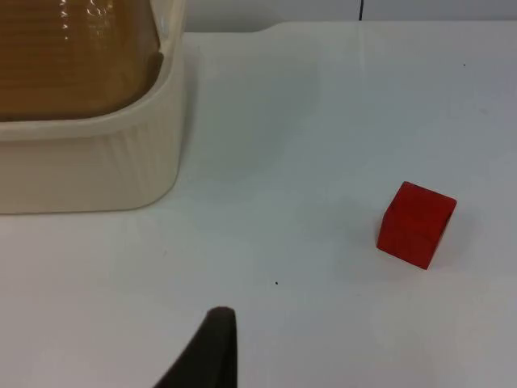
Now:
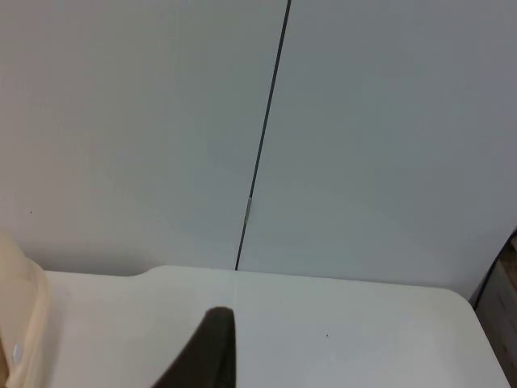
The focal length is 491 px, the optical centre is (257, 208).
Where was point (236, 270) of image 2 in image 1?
[359, 20]
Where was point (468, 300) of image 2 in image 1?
out of view
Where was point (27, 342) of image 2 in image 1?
[171, 24]
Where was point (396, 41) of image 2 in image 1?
out of view
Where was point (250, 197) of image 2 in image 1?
out of view
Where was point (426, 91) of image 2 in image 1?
out of view
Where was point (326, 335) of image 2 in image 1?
[463, 65]
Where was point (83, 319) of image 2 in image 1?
[215, 65]
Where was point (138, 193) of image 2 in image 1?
out of view
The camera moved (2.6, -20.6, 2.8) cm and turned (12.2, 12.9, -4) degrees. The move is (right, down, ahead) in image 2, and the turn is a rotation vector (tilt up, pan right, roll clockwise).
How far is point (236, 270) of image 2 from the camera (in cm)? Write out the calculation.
In image 1: (359, 20)
Lens distortion: small
Corrected for the turn = (359, 20) rotated by (-12.2, -12.9, 4) degrees = (253, 139)
Disparity in y = 139 − 270 = -131 px
Pixels from centre = 139 − 208 = -69 px
Depth = (focal length × move down − pixels from centre × move ahead) ÷ disparity = (491 × (-20.6) − (-69) × 2.8) ÷ (-131) = (-10114.6 − (-193.2)) ÷ (-131) = -9921.4 ÷ (-131) = 75.7 cm
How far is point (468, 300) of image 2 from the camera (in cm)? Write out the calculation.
In image 1: out of view, so can't triangulate
Depth by eye ≈ 83.8 cm
